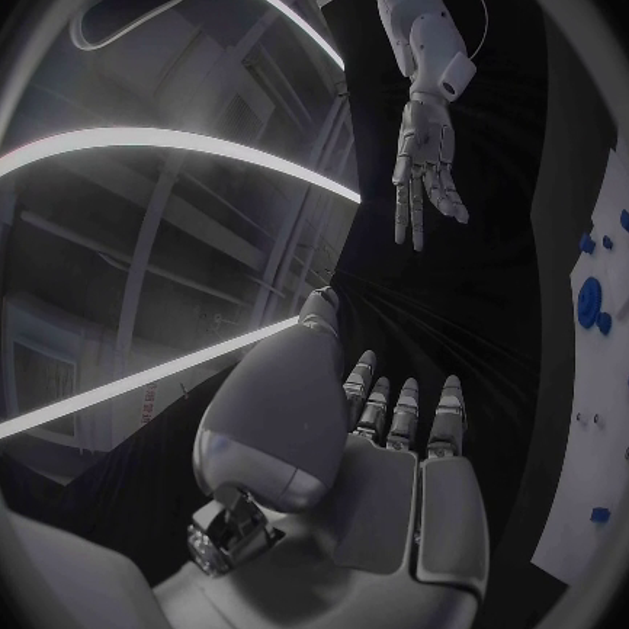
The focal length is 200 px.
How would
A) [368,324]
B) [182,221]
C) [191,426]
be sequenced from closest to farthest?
1. [191,426]
2. [368,324]
3. [182,221]

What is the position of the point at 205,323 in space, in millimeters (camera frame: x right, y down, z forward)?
(-1372, 85, 2268)

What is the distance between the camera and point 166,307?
190.2 centimetres

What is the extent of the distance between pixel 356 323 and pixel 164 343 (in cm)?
224.1

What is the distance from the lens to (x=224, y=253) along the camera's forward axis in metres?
2.18

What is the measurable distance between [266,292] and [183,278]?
3.330ft

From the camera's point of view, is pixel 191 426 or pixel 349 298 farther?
pixel 349 298

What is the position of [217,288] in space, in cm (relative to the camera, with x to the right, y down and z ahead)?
(-118.9, -25.9, 223.6)

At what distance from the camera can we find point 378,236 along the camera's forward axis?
138.6 cm

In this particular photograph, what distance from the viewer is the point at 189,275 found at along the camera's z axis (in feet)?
6.48

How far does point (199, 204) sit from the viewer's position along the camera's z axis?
6.122 feet

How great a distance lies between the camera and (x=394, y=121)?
1016 millimetres

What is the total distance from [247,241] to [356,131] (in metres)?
1.67

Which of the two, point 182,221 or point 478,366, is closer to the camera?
point 478,366

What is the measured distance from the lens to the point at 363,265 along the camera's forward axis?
1.42m

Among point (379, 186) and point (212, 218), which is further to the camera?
point (212, 218)

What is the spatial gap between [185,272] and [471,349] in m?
2.59

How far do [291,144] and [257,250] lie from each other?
4.139 feet

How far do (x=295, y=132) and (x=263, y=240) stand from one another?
1.29 meters

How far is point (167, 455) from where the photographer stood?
589 mm

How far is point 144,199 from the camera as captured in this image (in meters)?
1.31

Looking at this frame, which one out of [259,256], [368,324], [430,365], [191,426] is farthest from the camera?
[259,256]

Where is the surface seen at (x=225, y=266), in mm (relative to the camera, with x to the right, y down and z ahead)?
(-1072, -468, 2227)
